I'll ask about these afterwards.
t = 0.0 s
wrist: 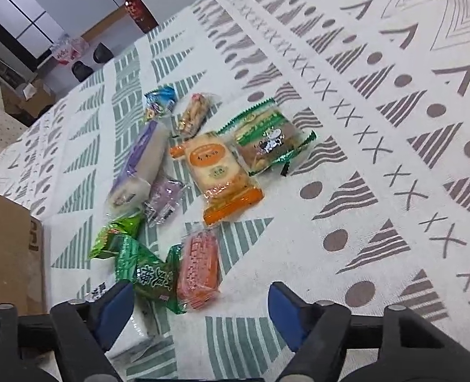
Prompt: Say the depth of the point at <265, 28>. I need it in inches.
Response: 15.8

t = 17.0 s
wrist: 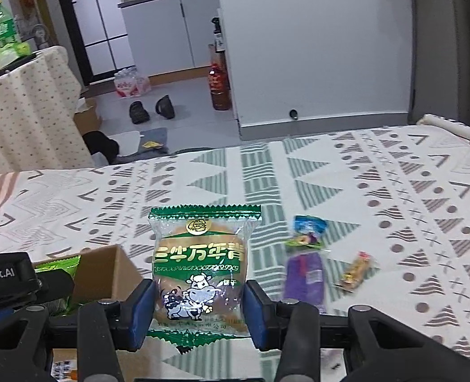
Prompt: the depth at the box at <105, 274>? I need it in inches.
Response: 12.7

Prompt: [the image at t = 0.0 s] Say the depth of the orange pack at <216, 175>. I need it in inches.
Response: 10.3

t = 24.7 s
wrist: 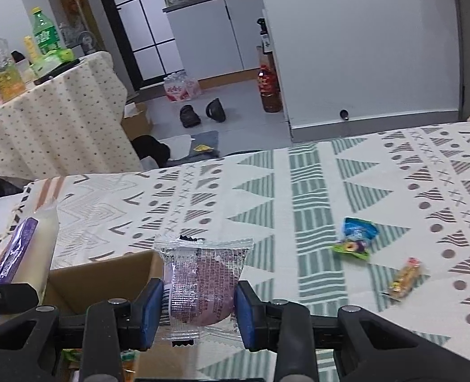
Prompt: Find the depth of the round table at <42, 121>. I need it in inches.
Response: 31.2

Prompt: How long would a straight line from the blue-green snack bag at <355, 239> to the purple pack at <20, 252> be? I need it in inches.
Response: 13.4

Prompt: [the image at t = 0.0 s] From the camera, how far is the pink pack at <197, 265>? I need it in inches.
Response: 9.1

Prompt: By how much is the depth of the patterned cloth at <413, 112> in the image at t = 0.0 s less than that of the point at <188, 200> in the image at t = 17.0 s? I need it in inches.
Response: 12.3

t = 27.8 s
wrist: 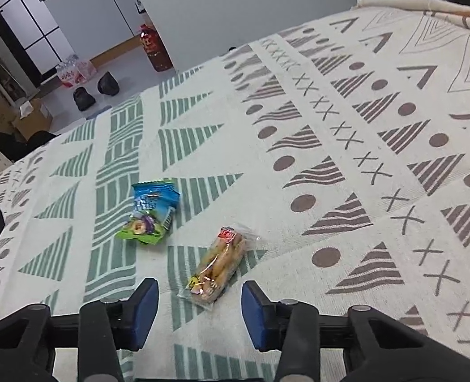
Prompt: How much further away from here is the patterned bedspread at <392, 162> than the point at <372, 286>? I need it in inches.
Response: 2.1

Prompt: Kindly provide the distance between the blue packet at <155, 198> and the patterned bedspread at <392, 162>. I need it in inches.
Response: 7.3

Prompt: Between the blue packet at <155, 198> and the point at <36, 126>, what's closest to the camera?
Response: blue packet at <155, 198>

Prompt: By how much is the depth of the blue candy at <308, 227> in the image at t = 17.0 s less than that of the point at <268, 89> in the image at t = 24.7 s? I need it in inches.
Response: 58.2

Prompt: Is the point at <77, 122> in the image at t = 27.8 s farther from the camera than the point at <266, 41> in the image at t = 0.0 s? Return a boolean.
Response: True

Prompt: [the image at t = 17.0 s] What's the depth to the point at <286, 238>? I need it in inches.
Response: 17.4

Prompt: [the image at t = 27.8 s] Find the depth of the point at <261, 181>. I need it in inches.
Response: 10.4

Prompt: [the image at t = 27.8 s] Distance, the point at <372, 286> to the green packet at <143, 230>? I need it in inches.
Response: 6.6

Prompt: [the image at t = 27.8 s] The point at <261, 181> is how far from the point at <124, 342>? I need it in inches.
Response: 7.6

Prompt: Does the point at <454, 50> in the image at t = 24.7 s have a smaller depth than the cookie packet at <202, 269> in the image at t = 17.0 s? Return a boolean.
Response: False

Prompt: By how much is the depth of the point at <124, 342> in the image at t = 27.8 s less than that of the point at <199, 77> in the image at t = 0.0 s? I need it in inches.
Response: 12.8

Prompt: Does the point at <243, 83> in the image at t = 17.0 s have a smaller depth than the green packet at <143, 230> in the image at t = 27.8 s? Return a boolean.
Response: False

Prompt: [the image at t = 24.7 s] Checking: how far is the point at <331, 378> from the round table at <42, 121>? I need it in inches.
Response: 35.0

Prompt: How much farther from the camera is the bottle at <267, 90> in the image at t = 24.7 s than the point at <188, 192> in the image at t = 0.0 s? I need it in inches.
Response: 63.2

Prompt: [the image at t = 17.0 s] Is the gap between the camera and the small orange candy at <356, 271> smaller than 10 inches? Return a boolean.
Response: False

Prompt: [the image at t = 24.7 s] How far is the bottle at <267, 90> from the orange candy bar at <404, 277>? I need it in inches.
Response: 67.8

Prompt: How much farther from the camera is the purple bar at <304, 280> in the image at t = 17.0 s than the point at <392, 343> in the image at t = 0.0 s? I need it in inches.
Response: 10.7

